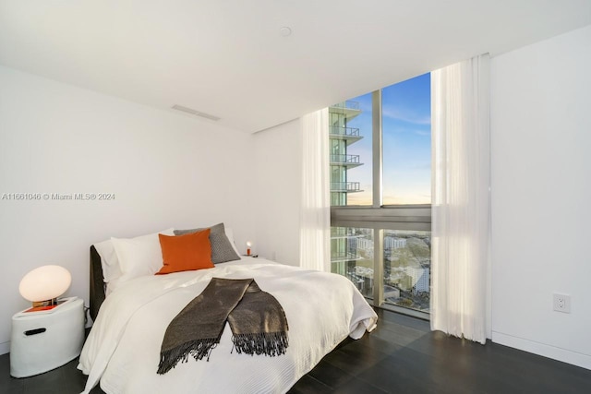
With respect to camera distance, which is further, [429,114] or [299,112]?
[299,112]

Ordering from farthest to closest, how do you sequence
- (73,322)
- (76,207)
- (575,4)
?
(76,207) > (73,322) > (575,4)

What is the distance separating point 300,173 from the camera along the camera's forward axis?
149 inches

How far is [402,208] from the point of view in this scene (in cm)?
299

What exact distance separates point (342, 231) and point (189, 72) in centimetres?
254

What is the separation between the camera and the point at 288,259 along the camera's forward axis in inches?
158

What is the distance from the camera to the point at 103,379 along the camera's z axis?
1588mm

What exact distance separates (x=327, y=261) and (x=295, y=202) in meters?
0.96

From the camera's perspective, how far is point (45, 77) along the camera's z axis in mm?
2533

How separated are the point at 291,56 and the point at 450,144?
64.7 inches

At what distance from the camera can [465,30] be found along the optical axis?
1.97 m

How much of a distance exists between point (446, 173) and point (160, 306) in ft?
8.46

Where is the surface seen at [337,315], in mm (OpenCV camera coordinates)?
(317, 893, 2037)

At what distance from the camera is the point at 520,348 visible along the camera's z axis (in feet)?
7.16

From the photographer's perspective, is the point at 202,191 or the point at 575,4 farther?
the point at 202,191

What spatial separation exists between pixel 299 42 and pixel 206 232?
6.84ft

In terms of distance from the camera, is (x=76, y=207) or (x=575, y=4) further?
(x=76, y=207)

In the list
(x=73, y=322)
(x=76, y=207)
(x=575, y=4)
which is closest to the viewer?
(x=575, y=4)

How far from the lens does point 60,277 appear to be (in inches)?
86.7

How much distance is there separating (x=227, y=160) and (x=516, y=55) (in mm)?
3458

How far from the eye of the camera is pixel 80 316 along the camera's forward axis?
221cm

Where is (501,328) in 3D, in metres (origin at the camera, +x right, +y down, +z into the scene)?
(1.75, 1.11, 2.29)

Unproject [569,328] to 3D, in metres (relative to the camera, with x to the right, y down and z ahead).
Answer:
(2.03, 0.98, 2.00)
